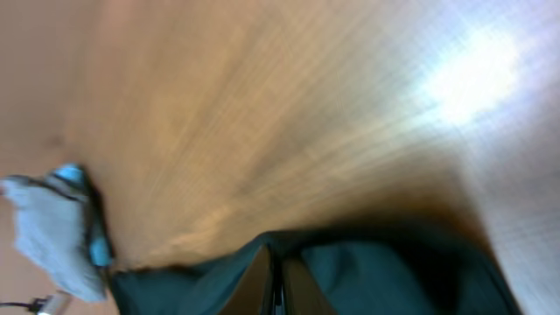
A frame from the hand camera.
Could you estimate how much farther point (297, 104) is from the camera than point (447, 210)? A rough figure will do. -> About 57 mm
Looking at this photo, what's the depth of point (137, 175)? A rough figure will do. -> About 447 mm
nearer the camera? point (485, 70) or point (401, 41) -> Point (485, 70)
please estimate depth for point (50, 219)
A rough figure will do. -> About 566 mm
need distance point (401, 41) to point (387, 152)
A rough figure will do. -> About 69 mm
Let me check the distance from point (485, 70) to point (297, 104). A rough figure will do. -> About 122 mm
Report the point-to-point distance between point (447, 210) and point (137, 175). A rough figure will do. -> About 426 mm
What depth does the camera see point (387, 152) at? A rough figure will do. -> About 186 mm
